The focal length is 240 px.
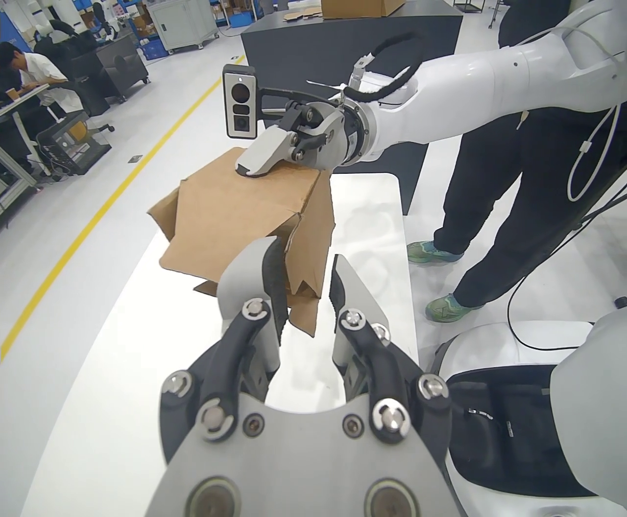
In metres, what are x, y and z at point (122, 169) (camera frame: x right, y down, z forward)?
(-1.704, -0.854, 2.087)

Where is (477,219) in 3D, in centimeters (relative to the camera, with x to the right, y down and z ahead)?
(64.7, -15.9, 85.6)

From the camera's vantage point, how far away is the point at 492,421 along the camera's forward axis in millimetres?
614

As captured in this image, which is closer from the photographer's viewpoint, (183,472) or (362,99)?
(183,472)

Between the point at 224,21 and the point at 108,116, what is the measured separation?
3.820 m

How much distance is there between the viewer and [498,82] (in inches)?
10.32

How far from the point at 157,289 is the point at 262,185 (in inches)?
17.56

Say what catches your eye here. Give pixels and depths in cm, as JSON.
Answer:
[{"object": "carton", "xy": [234, 215], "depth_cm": 14.3}]

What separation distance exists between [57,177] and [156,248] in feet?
9.133

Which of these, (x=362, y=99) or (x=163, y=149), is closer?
(x=362, y=99)

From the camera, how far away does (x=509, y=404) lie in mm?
626

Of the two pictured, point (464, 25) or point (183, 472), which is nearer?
point (183, 472)

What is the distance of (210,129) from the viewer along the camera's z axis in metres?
2.296

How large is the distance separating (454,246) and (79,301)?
2051mm

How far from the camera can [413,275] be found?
116.4 centimetres

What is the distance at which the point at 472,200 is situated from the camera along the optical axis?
783mm

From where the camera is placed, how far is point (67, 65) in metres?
2.187

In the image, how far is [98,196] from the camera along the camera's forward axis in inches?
74.47
